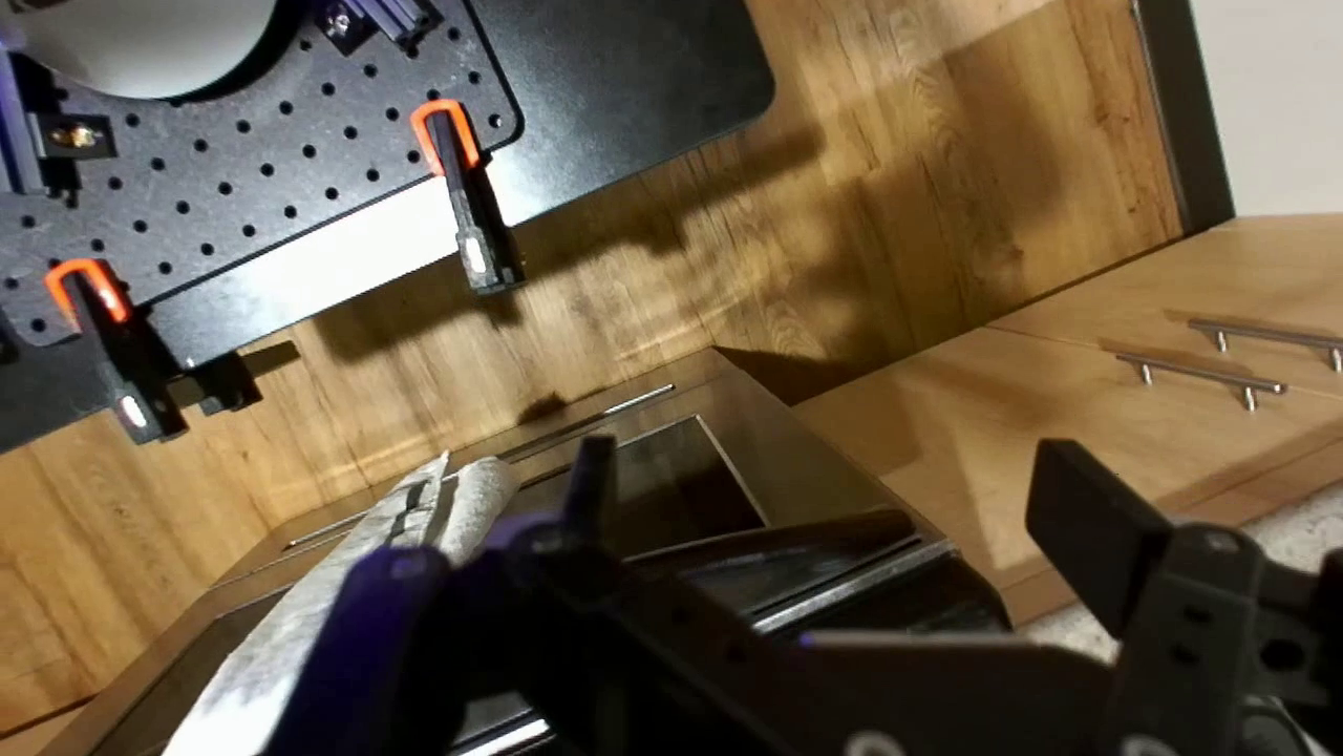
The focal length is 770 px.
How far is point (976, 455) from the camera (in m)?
0.849
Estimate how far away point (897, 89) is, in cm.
134.7
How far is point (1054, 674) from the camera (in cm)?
9.0
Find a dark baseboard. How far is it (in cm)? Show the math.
Position in the image: (1181, 117)
Opposite edges: (1158, 118), (1212, 107)
Apparent size = √((1212 − 1158)² + (118 − 107)²) = 55 px
Real size ≈ 10.3 cm
Distance = focal length × real size / apparent size = 770 × 10.3 / 55 = 144.2 cm
